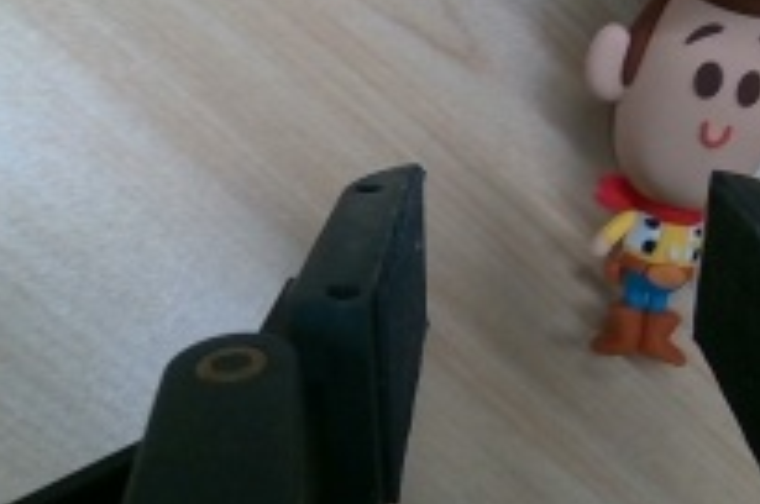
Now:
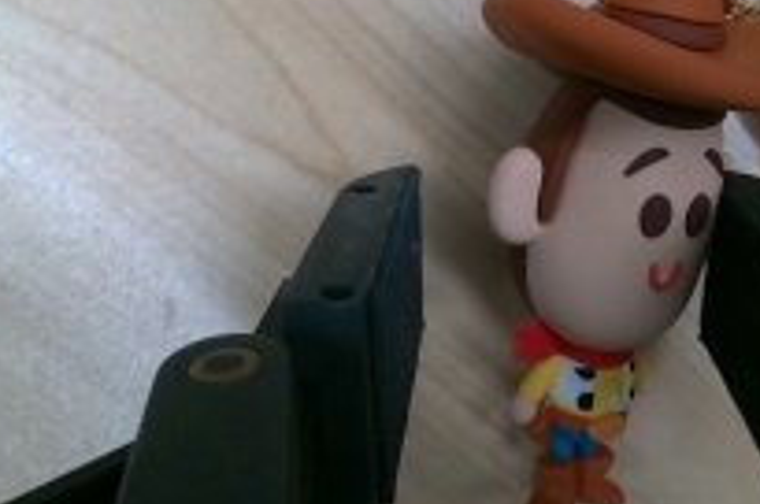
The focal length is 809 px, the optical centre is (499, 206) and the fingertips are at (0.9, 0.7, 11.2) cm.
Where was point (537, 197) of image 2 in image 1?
[622, 65]
